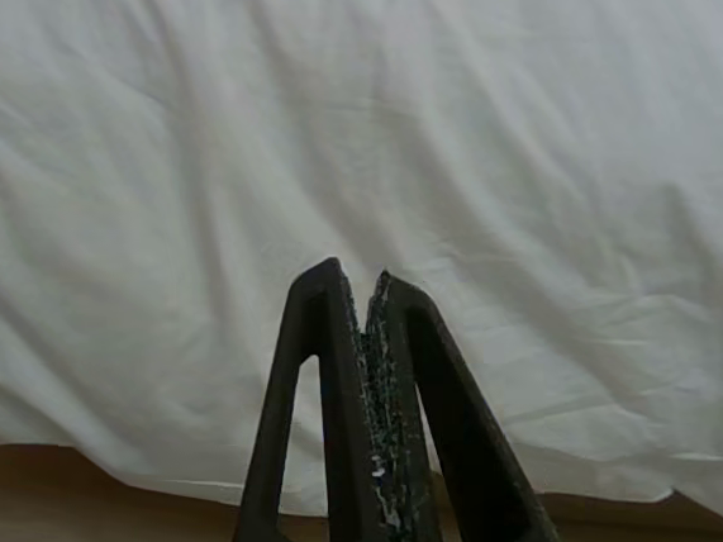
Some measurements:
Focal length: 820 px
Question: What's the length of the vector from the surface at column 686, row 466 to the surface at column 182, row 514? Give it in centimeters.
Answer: around 51.0 centimeters

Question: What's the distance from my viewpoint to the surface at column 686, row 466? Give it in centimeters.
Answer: around 59.2 centimeters

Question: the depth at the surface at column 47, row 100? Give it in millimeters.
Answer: around 523 millimeters

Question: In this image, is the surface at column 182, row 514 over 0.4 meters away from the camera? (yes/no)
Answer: yes

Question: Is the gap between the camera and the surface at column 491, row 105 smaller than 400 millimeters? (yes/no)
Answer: no

